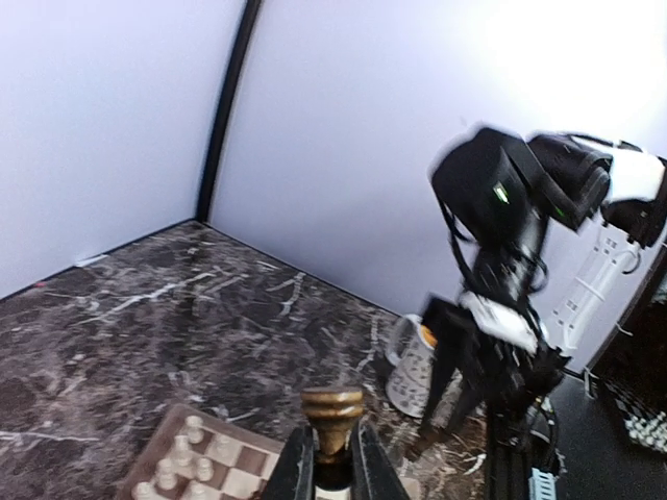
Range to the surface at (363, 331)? 61.4 centimeters
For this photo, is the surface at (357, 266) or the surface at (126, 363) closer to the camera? The surface at (126, 363)
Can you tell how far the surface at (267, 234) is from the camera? 83.8 centimeters
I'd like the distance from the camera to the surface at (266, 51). 70.1 centimeters
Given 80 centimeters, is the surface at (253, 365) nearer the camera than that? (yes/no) Yes
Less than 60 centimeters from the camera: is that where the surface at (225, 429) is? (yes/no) Yes
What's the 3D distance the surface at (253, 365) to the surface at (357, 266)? 37.2 centimeters
